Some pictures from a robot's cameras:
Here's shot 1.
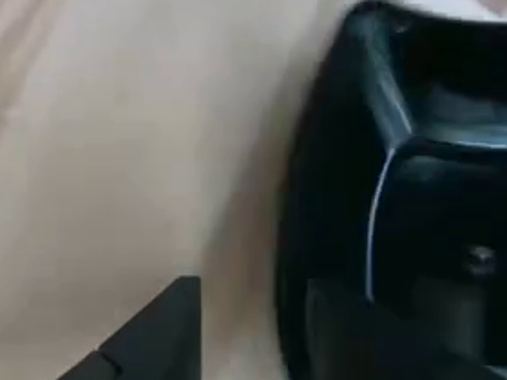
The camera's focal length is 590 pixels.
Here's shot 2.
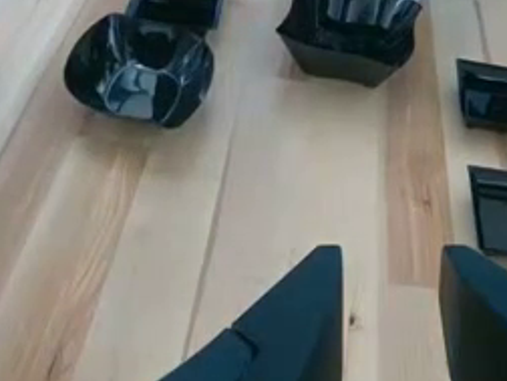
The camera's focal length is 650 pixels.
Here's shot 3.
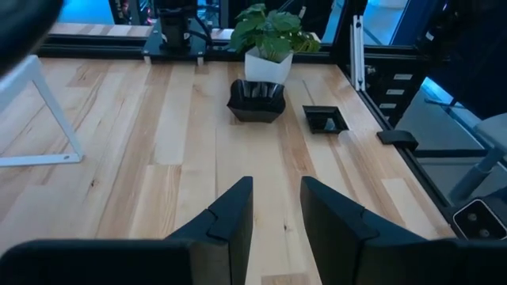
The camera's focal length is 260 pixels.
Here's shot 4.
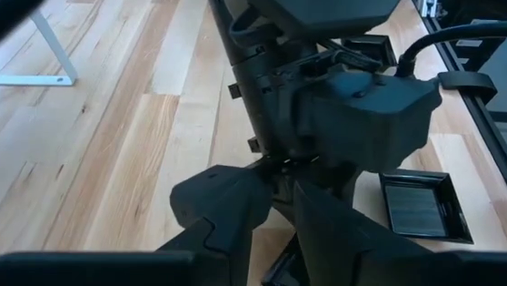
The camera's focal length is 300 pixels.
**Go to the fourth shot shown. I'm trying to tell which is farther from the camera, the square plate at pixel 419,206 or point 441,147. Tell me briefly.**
Point 441,147, I'd say.

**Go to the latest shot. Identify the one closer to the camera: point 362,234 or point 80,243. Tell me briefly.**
It's point 362,234.

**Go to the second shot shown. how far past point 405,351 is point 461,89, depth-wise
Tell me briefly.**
Around 4.7 inches, I think.

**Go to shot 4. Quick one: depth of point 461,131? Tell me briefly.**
12.1 inches or so.

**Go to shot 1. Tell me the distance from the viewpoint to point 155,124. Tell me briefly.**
Roughly 4.3 inches from the viewpoint.

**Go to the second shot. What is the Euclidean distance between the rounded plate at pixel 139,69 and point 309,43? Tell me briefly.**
Roughly 4.3 inches in a straight line.

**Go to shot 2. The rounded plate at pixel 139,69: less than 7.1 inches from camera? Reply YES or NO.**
NO.

